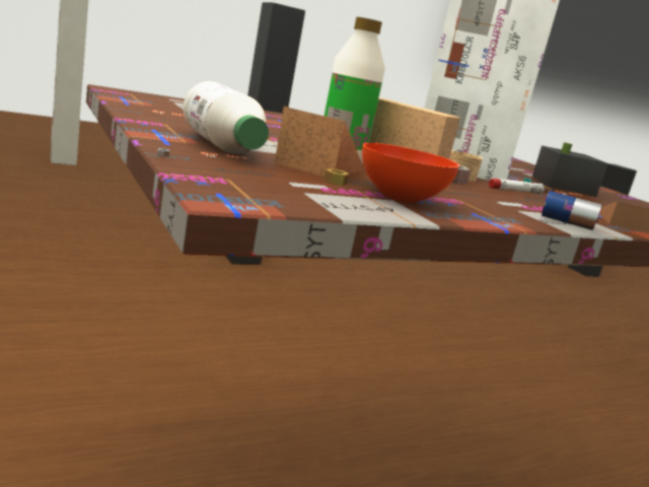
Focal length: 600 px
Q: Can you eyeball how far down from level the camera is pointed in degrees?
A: 17
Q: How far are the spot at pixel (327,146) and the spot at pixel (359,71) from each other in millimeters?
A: 136
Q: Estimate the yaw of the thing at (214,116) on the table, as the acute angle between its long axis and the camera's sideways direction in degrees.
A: 62
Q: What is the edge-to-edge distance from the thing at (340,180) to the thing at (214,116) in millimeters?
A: 62
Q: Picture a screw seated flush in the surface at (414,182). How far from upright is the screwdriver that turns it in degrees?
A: 63
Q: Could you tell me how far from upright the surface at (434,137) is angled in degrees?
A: 0
